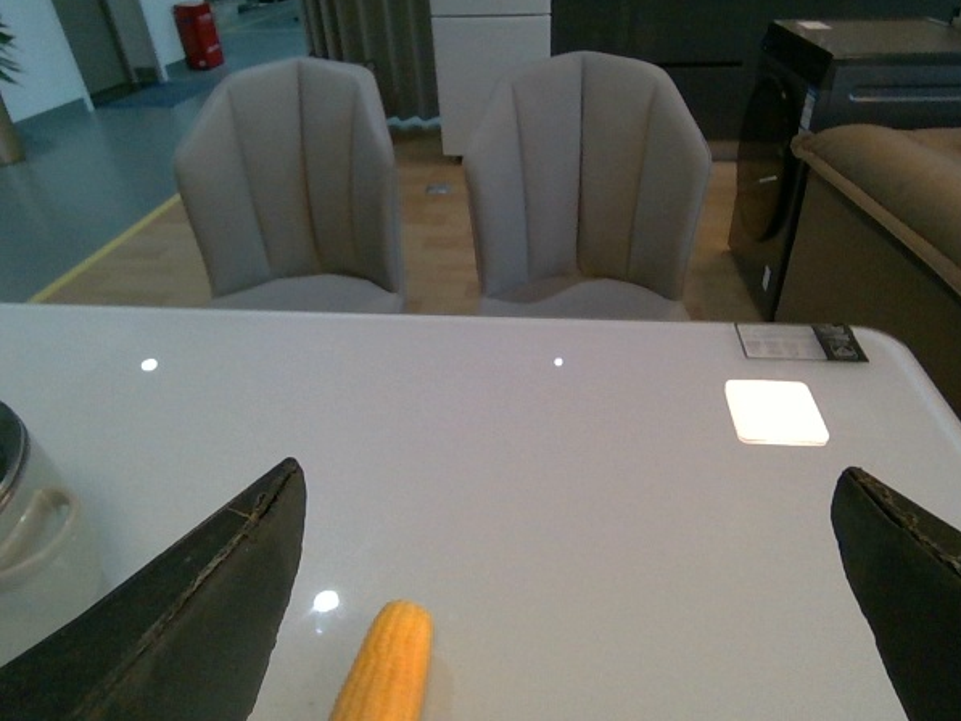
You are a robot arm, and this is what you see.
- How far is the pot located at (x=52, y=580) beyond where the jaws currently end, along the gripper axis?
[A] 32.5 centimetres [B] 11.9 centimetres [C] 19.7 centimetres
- [C] 19.7 centimetres
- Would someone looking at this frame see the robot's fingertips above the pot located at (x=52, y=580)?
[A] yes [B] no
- [A] yes
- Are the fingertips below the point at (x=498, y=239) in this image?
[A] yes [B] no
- [A] yes
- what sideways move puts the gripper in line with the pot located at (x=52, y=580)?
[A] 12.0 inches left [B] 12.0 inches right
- [A] 12.0 inches left
